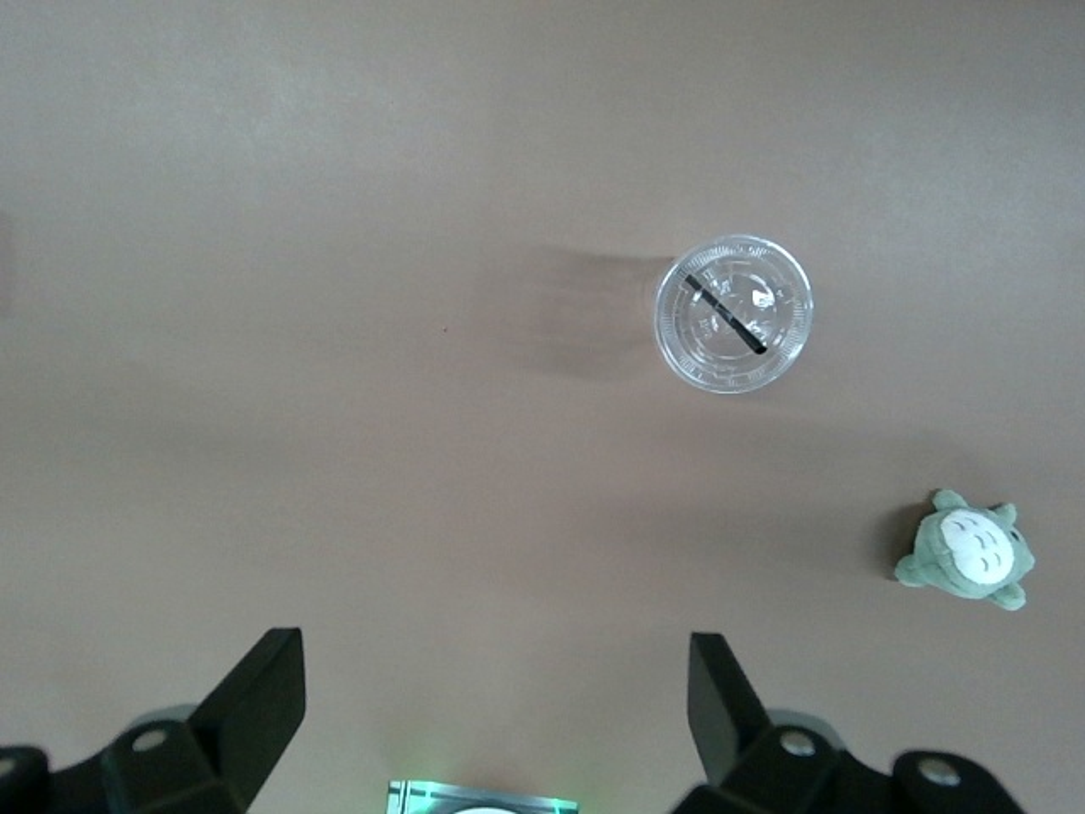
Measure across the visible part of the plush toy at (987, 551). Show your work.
Real size ≈ 10.6 cm
Opposite edges: (917, 535), (1033, 562)
Size in the image = √((1033 - 917)² + (562 - 535)²) = 119 px
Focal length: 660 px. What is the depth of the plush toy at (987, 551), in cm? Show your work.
Depth = focal length · real size / size in the image = 660 · 10.6 / 119 = 58.8 cm
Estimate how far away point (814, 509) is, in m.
0.593
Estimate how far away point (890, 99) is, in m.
0.504
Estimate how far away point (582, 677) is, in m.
0.638
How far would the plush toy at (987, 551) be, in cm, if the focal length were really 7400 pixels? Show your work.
Depth = focal length · real size / size in the image = 7400 · 10.6 / 119 = 659.2 cm
